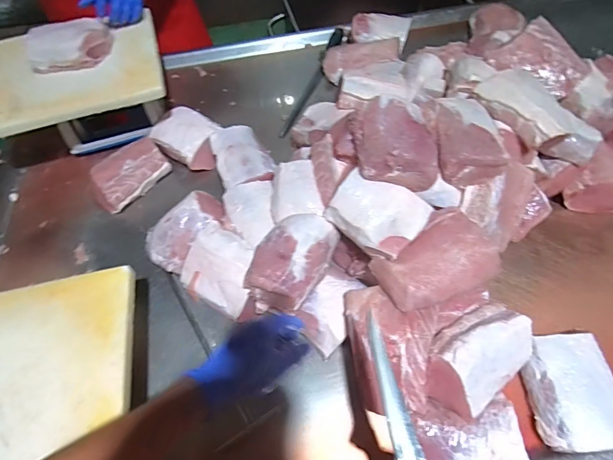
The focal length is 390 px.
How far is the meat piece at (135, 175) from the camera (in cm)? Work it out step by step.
Endpoints: (96, 198), (161, 151)
True span ≈ 17.5 cm
Apparent span = sqrt((161 - 96)^2 + (198 - 151)^2) = 80 px
Distance = focal length * true span / apparent span = 390 * 17.5 / 80 = 85.3 cm
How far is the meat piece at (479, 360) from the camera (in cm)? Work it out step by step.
Endpoints: (518, 313), (436, 403)
True span ≈ 17.8 cm
Apparent span = sqrt((518 - 436)^2 + (403 - 313)^2) = 122 px
Distance = focal length * true span / apparent span = 390 * 17.8 / 122 = 56.9 cm
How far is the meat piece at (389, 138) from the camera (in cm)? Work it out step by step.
Endpoints: (393, 98), (393, 184)
True span ≈ 14.3 cm
Apparent span = 184 - 98 = 86 px
Distance = focal length * true span / apparent span = 390 * 14.3 / 86 = 64.8 cm
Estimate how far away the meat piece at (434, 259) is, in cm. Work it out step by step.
Endpoints: (390, 299), (484, 230)
True span ≈ 17.9 cm
Apparent span = sqrt((484 - 390)^2 + (299 - 230)^2) = 117 px
Distance = focal length * true span / apparent span = 390 * 17.9 / 117 = 59.7 cm
